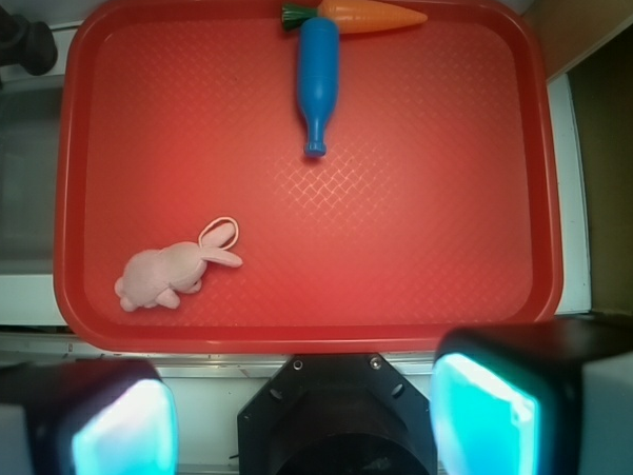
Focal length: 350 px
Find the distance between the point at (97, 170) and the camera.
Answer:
28.7 cm
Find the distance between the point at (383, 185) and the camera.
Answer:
29.6 cm
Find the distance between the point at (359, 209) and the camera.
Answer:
29.4 cm
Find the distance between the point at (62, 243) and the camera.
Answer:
27.0 cm
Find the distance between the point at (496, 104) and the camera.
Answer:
30.8 cm
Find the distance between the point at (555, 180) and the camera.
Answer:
28.8 cm
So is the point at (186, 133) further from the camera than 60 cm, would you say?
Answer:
no
